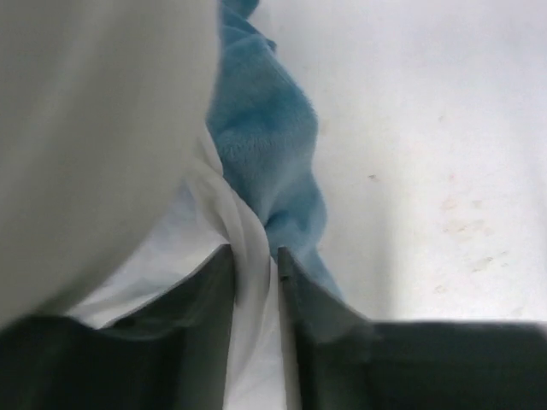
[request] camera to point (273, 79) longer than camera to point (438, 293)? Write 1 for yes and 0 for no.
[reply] 0
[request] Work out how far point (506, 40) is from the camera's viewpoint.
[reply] Roughly 11.1 inches.
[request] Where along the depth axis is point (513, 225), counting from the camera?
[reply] 9.5 inches from the camera.
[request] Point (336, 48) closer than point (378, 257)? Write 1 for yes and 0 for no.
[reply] 0
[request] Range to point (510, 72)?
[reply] Point (510, 72) sits about 10.8 inches away.
